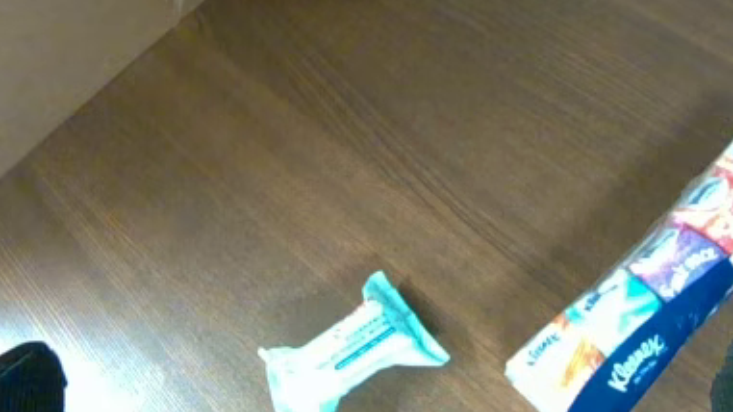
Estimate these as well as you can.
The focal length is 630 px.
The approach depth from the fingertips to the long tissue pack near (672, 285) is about 26 cm.
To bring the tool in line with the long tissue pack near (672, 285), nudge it right.
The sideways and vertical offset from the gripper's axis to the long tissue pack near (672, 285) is 17 cm right and 19 cm down.
